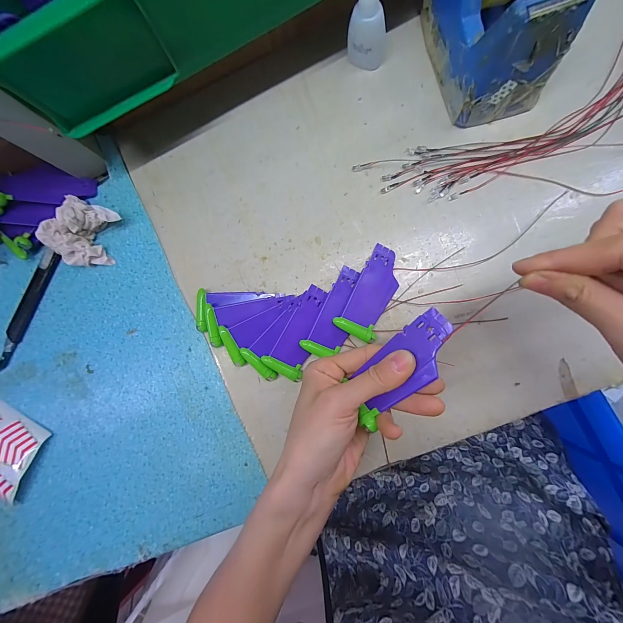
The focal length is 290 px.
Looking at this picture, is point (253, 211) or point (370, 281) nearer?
point (370, 281)

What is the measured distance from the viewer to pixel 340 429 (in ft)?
0.590

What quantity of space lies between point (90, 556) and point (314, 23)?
608mm

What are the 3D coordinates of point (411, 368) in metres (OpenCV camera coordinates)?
(0.065, 0.037, 0.186)

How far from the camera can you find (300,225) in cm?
29.7

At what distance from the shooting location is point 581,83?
263 mm

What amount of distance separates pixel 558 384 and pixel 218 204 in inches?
14.67

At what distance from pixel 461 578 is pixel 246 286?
0.297 metres

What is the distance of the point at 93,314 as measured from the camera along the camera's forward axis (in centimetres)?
32.0

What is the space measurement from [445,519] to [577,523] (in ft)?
0.489

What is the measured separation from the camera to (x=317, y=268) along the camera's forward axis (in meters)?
0.293

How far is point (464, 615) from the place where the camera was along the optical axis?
0.195 meters

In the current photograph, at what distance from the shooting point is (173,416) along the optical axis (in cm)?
30.3

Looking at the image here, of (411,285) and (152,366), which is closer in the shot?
(411,285)

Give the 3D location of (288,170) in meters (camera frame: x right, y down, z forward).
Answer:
(-0.024, -0.148, 0.302)

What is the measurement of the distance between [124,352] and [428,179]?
36.3cm

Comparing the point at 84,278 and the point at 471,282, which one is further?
the point at 84,278

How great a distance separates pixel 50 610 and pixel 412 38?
2.867 feet

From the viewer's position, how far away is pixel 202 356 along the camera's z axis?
0.302 metres

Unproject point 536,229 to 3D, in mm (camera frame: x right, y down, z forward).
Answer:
(210, -76, 268)

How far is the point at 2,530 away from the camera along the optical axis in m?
0.317
